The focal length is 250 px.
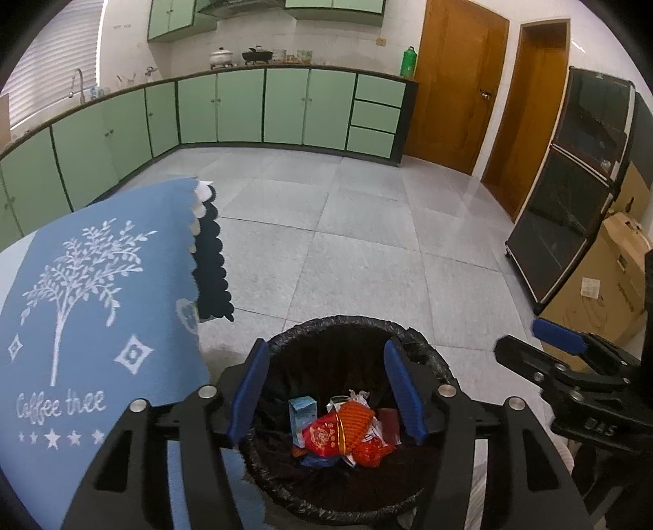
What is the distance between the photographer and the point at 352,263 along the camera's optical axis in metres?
0.963

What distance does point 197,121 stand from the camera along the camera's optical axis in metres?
1.747

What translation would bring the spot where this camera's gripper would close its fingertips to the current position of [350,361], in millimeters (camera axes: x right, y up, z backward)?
(46, -125, -328)

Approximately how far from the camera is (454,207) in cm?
148.4

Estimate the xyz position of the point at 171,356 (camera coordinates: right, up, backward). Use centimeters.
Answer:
(-10.0, -5.1, -13.3)

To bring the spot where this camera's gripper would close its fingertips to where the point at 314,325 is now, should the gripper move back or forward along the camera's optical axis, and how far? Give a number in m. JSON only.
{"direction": "forward", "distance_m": 0.271}

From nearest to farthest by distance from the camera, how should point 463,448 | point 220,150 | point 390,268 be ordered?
point 463,448 < point 390,268 < point 220,150

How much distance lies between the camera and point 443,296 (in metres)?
0.884

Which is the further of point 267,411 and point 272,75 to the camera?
point 272,75

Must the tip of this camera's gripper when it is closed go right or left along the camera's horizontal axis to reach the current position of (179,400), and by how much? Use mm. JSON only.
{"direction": "left", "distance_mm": 86}

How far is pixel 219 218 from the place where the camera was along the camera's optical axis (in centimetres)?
111.2

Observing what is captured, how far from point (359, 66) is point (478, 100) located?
120.7 centimetres

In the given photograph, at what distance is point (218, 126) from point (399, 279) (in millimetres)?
2029

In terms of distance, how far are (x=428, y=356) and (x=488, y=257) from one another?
104.0 cm

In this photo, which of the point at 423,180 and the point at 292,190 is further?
the point at 423,180

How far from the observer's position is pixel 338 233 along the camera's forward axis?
1.091 metres

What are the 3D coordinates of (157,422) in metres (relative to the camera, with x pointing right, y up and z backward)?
(-0.060, -0.051, -0.063)

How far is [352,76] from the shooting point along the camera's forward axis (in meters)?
1.389

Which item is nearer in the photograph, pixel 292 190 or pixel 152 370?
pixel 152 370

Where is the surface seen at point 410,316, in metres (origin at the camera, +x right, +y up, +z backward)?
(0.285, -0.130, -0.807)

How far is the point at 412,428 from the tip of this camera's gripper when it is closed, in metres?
0.068

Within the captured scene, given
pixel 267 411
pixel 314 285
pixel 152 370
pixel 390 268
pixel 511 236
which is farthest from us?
pixel 511 236

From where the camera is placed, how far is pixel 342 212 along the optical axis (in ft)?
4.016

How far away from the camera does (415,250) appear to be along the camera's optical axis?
1.067 m

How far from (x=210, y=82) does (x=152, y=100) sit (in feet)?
1.738

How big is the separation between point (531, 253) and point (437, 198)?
0.784 m

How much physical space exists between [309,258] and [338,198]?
539 millimetres
